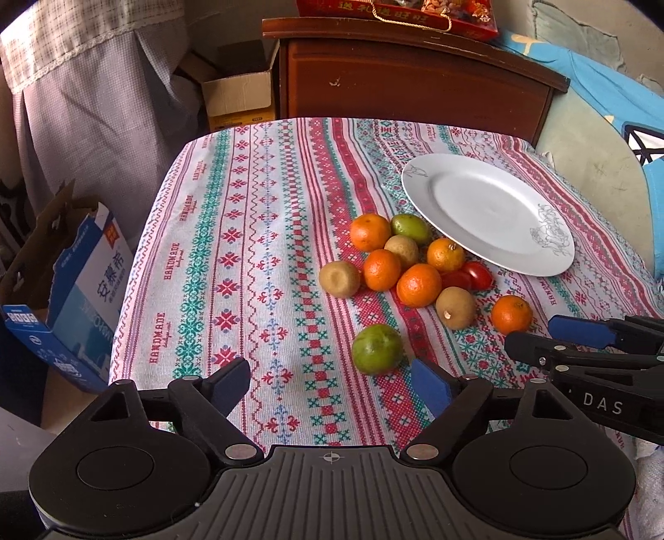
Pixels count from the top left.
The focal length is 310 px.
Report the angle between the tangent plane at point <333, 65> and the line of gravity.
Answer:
~1 deg
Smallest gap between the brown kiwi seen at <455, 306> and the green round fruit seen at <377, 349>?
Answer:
~45 mm
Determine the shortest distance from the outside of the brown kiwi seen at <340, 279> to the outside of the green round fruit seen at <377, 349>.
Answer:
~40 mm
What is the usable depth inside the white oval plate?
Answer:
~13 mm
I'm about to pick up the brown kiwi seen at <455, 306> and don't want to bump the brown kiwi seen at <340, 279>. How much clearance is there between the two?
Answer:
~53 mm
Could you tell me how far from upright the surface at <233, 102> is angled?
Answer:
~5 deg
